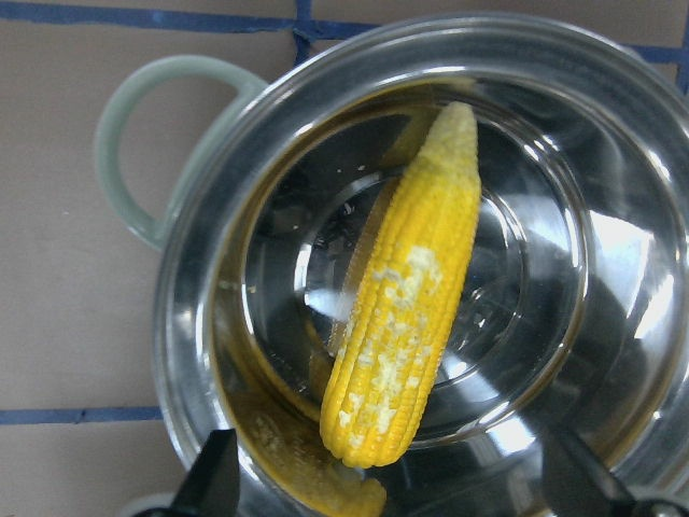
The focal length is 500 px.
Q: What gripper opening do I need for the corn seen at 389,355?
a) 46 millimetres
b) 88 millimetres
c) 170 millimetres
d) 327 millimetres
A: a
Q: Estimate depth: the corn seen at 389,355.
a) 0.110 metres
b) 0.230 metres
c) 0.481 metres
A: b
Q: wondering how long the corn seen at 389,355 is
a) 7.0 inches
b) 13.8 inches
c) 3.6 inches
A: a
